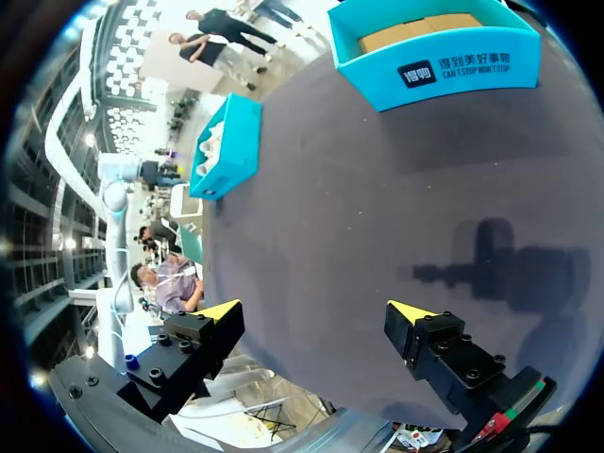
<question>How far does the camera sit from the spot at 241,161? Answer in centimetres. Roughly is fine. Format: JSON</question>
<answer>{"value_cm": 55}</answer>
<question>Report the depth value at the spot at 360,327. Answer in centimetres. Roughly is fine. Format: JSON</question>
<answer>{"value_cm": 34}</answer>
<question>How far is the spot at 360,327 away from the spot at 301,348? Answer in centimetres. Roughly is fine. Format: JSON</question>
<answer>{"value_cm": 19}</answer>
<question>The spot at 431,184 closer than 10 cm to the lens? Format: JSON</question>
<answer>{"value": false}</answer>
